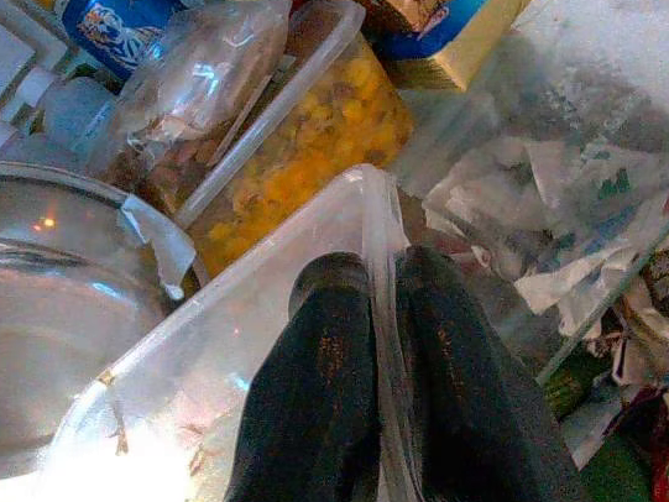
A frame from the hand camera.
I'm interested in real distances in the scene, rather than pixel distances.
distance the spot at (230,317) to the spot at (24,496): 12 cm
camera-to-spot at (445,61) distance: 23 cm
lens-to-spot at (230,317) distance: 18 cm
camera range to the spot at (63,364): 20 cm
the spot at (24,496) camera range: 21 cm
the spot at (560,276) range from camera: 24 cm
